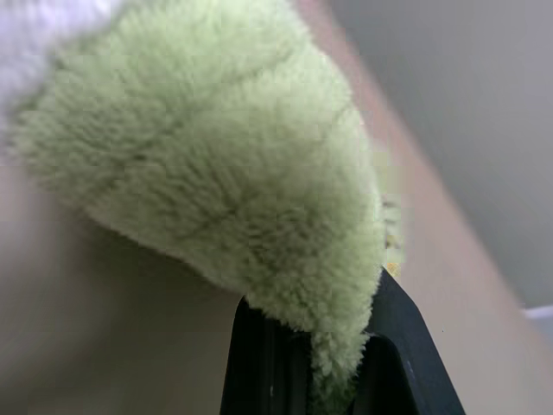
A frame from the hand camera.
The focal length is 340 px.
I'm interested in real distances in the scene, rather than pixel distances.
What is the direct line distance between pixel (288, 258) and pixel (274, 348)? 0.6 in.
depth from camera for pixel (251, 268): 2.4 in.
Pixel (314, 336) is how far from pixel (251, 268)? 0.6 in.
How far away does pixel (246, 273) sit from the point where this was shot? 2.4 in.
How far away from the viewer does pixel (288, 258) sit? 2.3 in.
